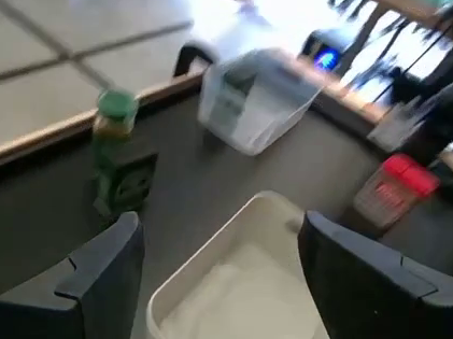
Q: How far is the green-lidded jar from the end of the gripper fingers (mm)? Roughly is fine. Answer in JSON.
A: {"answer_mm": 300}
